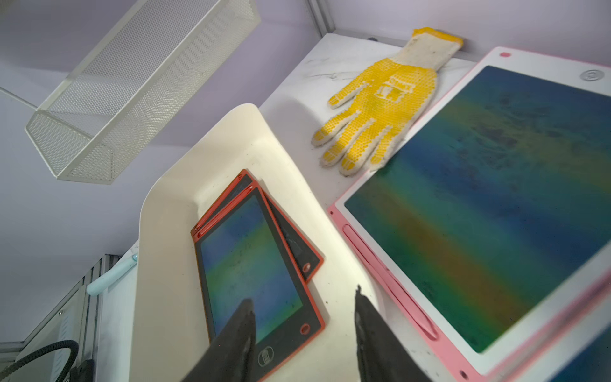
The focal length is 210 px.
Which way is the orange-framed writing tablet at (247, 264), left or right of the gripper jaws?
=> Left.
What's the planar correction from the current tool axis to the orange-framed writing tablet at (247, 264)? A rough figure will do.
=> Left: 0.07 metres, down: 0.13 metres.
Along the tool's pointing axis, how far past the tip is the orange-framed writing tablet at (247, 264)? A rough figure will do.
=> 0.15 metres.
